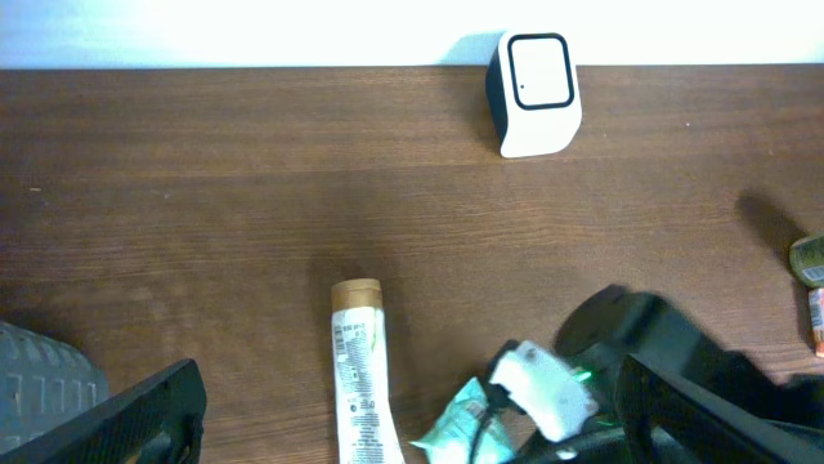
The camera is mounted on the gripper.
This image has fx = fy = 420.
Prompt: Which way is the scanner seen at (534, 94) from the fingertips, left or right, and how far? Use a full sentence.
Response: Laterally, the scanner seen at (534, 94) lies away from the gripper tips by 13.2 centimetres right.

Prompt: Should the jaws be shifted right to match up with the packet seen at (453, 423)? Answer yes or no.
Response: yes

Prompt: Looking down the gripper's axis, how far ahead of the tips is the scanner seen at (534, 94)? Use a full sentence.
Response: The scanner seen at (534, 94) lies ahead of the gripper tips, along the gripper axis, by 40.8 centimetres.

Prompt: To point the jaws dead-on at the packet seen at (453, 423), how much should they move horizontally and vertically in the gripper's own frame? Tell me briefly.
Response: The gripper should go 3.4 centimetres right and 23.4 centimetres down.

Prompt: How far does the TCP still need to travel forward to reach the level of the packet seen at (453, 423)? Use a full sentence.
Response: The forward distance from the fingertips along the gripper's axis to the packet seen at (453, 423) is 18.0 centimetres.

